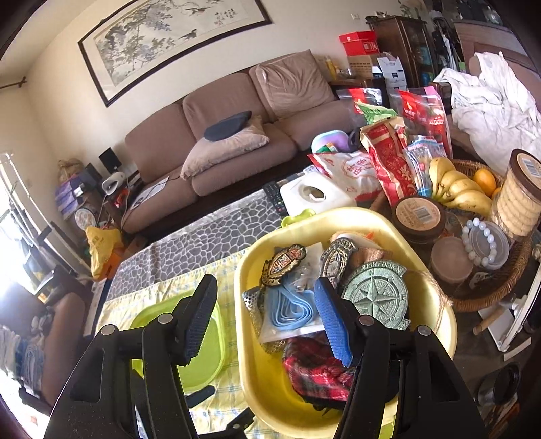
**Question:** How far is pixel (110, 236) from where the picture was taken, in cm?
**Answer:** 107.4 centimeters

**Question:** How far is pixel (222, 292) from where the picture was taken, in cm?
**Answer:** 44.7 centimeters

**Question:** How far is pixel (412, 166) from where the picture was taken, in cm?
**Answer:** 33.3 centimeters

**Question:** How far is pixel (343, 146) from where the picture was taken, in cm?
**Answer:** 54.6 centimeters

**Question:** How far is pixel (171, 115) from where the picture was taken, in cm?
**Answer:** 140.0 centimeters

